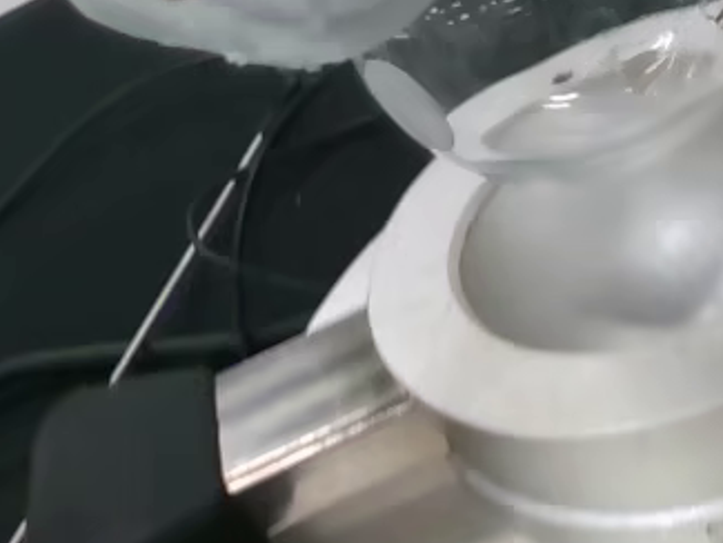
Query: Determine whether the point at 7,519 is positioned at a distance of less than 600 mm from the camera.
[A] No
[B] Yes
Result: B
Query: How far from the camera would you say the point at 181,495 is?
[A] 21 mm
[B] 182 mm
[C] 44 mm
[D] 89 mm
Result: B
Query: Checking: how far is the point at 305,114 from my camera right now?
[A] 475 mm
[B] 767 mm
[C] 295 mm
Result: A
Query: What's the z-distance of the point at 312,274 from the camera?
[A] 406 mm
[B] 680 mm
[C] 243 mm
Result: A
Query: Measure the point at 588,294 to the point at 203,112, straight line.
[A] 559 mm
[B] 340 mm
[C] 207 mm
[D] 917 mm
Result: B
